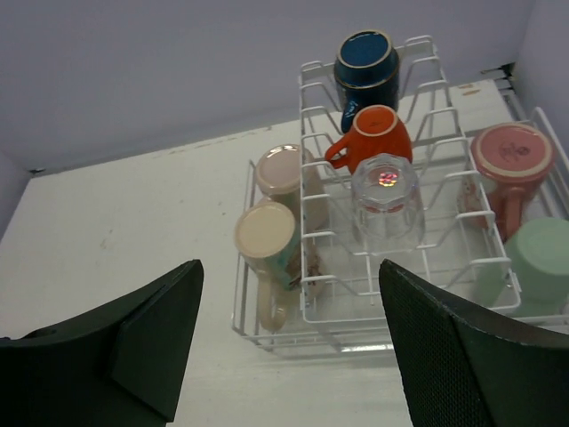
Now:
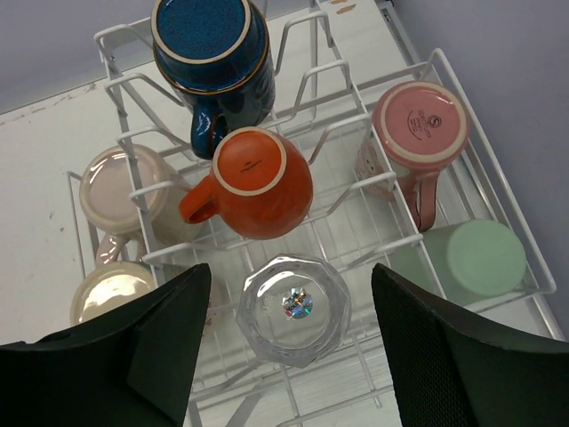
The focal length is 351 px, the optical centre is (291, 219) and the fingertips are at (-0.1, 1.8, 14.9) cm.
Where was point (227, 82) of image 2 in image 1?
[370, 82]
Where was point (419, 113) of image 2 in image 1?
[510, 144]
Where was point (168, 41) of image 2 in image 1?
[344, 57]
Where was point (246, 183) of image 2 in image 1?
[371, 130]
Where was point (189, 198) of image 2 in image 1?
[332, 147]
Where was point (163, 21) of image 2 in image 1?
[344, 49]
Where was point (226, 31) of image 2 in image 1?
[375, 54]
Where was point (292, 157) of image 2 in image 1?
[401, 124]
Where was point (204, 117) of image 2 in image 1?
[353, 104]
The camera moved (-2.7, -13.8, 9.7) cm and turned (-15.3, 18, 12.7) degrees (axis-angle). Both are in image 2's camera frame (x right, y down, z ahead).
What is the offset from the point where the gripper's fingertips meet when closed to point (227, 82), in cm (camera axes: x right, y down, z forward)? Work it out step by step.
Match in image 1: (370, 82)
Lens distortion: small
Corrected for the turn = (370, 82) rotated by (15.3, -18, -12.7) degrees = (214, -44)
Disparity in y = -44 - 82 = -126 px
Pixels from centre = -44 - 219 = -263 px
Depth = (focal length · move down - pixels from centre · move ahead) / disparity = (351 · (-13.8) - (-263) · 9.7) / (-126) = (-4843.8 - (-2551.1)) / (-126) = -2292.7 / (-126) = 18.2 cm
Right of the camera = (x - centre x) · depth / focal length = (227 - 291) · 18.2 / 351 = -3.3 cm
Down from the camera = (y - centre y) · depth / focal length = (82 - 219) · 18.2 / 351 = -7.1 cm
Offset = (right, down, depth) - fingertips = (-3.3, -7.1, 18.2) - (-0.1, 1.8, 14.9) = (-3.2, -8.9, 3.3) cm
If I closed now, would that point be between the fingertips? no
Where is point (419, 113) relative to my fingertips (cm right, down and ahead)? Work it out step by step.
Match in image 1: (510, 144)
Lens distortion: small
Corrected for the turn = (510, 144) rotated by (15.3, -18, -12.7) degrees = (363, 19)
Disparity in y = 19 - 113 = -94 px
Pixels from centre = 19 - 219 = -200 px
Depth = (focal length · move down - pixels from centre · move ahead) / disparity = (351 · (-13.8) - (-200) · 9.7) / (-94) = (-4843.8 - (-1940)) / (-94) = -2903.8 / (-94) = 30.9 cm
Right of the camera = (x - centre x) · depth / focal length = (419 - 291) · 30.9 / 351 = 11.3 cm
Down from the camera = (y - centre y) · depth / focal length = (113 - 219) · 30.9 / 351 = -9.3 cm
Offset = (right, down, depth) - fingertips = (11.3, -9.3, 30.9) - (-0.1, 1.8, 14.9) = (11.4, -11.1, 16.0) cm
If I closed now, would that point be between the fingertips? no
